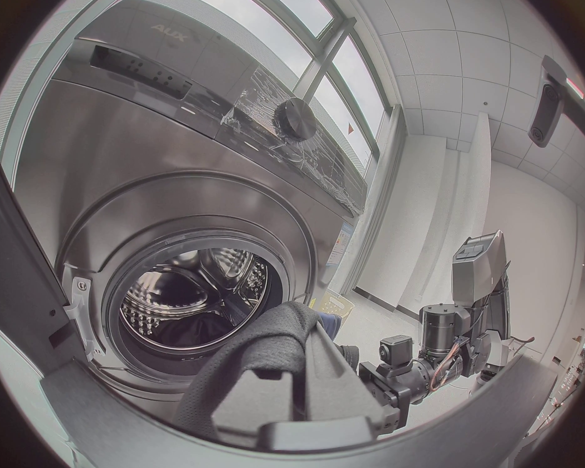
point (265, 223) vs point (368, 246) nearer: point (265, 223)
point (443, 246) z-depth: 1.7 m
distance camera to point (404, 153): 2.2 m
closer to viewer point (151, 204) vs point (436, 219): point (151, 204)
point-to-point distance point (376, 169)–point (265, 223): 2.1 m
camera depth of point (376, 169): 1.9 m
